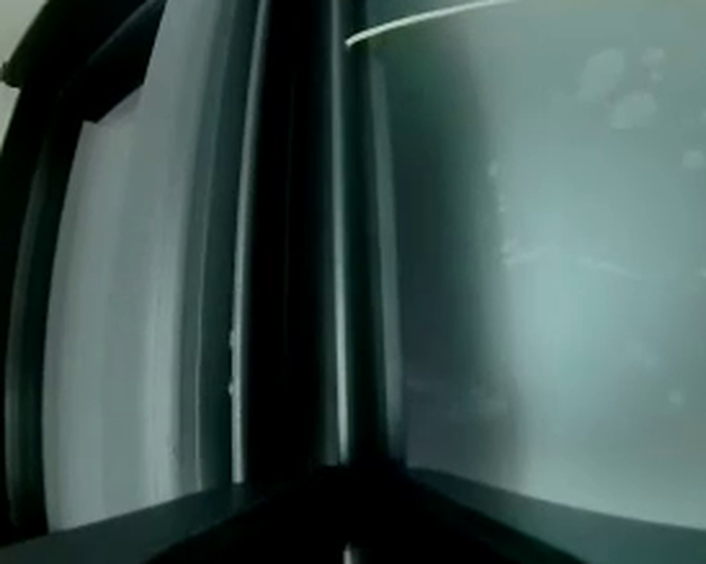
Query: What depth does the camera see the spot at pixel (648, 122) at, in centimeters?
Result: Approximately 13.8 centimetres
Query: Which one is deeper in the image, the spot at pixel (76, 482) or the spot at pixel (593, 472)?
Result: The spot at pixel (76, 482)
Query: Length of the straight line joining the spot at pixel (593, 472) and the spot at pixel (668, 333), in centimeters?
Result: Approximately 6.3 centimetres
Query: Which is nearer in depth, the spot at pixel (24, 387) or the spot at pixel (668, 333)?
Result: The spot at pixel (668, 333)
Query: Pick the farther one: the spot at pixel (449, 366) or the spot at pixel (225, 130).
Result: The spot at pixel (449, 366)
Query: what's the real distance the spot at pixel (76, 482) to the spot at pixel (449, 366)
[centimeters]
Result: Approximately 67.4 centimetres
